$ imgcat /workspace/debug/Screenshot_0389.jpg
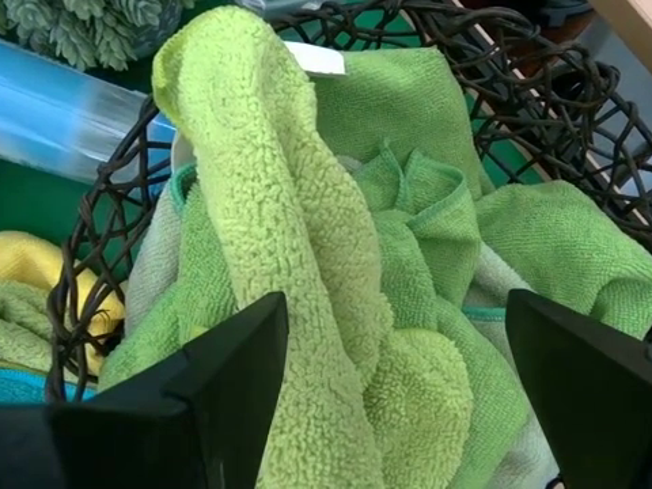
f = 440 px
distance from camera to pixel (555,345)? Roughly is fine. 8 centimeters
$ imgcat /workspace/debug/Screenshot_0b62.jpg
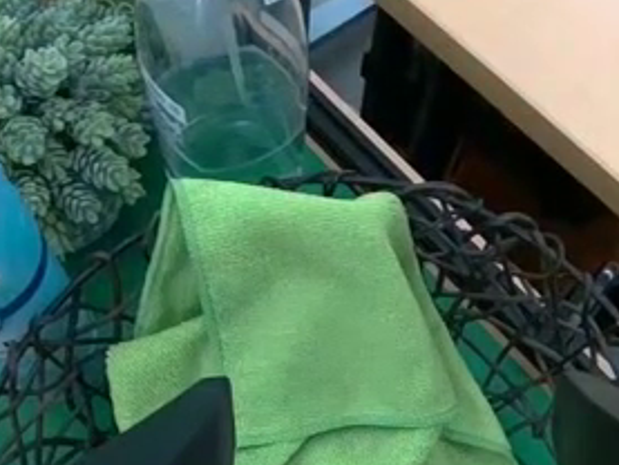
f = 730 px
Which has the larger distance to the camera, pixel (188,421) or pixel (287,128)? pixel (287,128)
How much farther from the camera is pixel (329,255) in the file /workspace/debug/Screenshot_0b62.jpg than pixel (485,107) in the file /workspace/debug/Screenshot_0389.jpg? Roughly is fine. 4 centimeters
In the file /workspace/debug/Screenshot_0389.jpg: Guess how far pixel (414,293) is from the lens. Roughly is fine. 20 centimeters
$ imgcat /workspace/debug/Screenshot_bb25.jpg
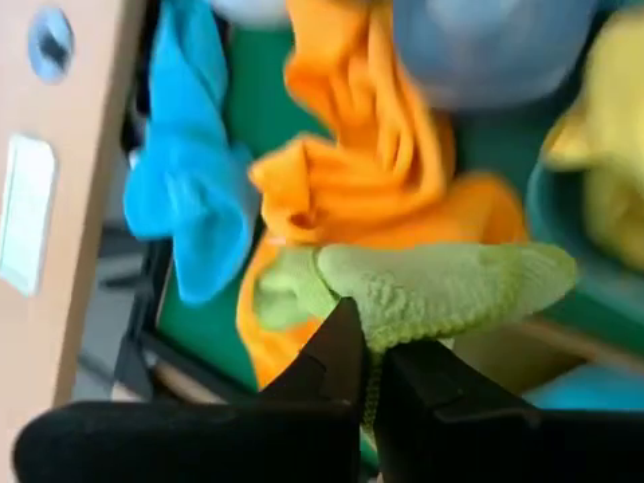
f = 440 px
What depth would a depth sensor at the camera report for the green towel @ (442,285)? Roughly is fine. 9 centimeters
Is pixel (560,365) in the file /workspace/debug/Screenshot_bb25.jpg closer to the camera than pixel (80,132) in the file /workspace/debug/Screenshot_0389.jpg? no
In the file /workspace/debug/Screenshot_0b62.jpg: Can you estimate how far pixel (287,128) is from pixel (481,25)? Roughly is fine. 21 centimeters
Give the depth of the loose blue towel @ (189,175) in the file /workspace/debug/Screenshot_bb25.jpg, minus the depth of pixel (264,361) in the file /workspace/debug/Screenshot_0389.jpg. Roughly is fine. 28 centimeters
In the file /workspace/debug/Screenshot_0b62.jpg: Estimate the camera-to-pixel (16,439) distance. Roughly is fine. 30 centimeters
